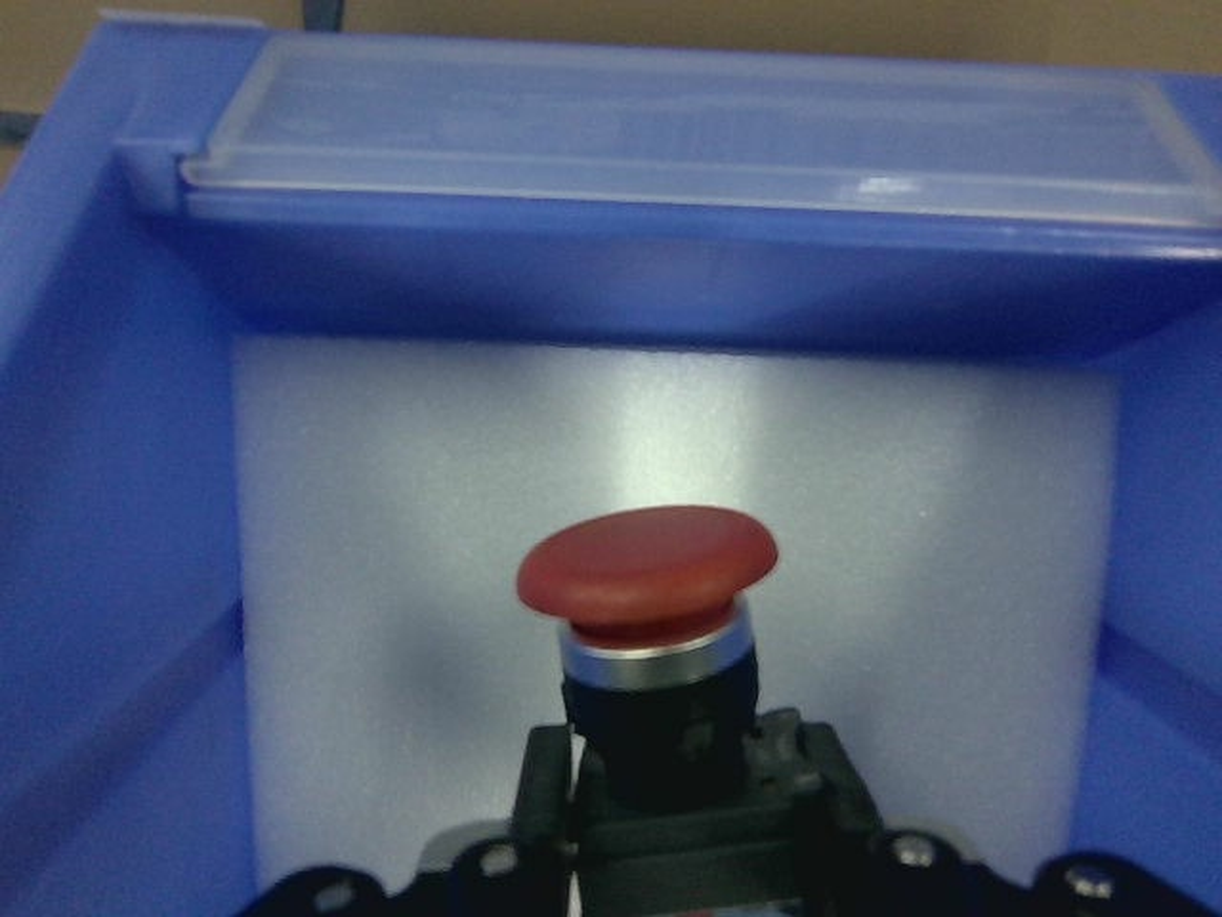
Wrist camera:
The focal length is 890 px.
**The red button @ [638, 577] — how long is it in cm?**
4.2 centimetres.

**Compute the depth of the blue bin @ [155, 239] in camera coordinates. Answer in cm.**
13.9 centimetres.

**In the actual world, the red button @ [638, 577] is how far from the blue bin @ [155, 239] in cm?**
9.2 centimetres.

